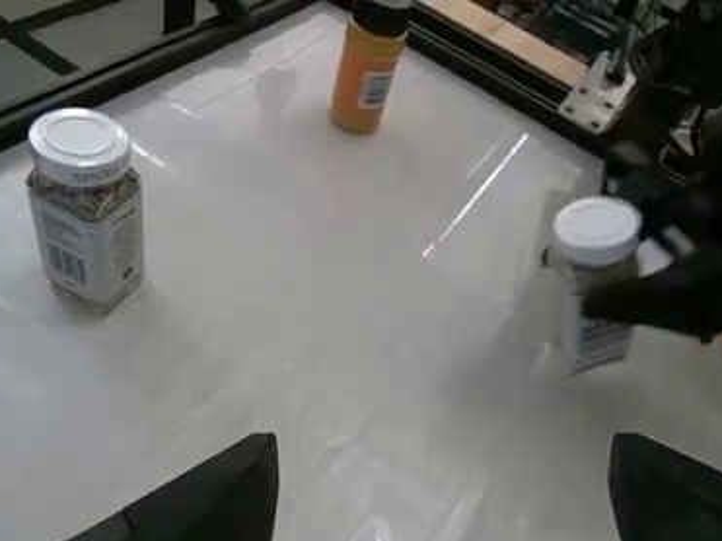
At its longest, the white-capped jar at column 84, row 183 measures roughly 4.4 inches.
The distance from the camera to the white-capped jar at column 84, row 183 is 11.8 inches.
